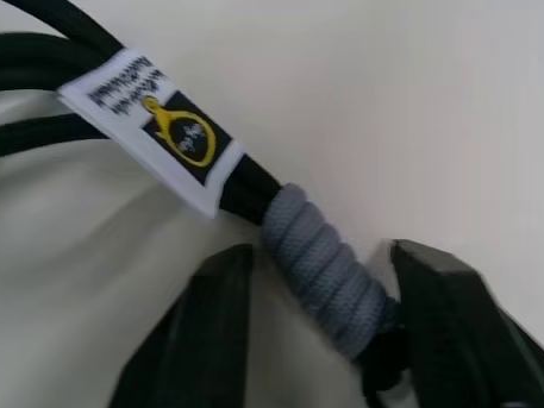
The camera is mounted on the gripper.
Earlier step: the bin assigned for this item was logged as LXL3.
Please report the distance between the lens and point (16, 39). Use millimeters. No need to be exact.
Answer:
Approx. 85 mm.
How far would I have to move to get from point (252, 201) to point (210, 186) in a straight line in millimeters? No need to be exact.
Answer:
Approx. 10 mm.
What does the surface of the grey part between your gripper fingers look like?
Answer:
It has a woven texture and is wound in coils that form a row of ridges.
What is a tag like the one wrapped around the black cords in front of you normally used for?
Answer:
It is normally used to show information about the item it is attached to, such as its brand or instructions.
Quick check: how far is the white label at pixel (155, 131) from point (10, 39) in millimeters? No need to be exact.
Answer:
Approx. 30 mm.
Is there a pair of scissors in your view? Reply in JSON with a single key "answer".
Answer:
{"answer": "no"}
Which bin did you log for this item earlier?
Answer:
Bin LXL3.
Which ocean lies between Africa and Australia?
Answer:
The Indian Ocean lies between Africa and Australia.
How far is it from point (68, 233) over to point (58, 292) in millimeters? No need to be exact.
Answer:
Approx. 12 mm.
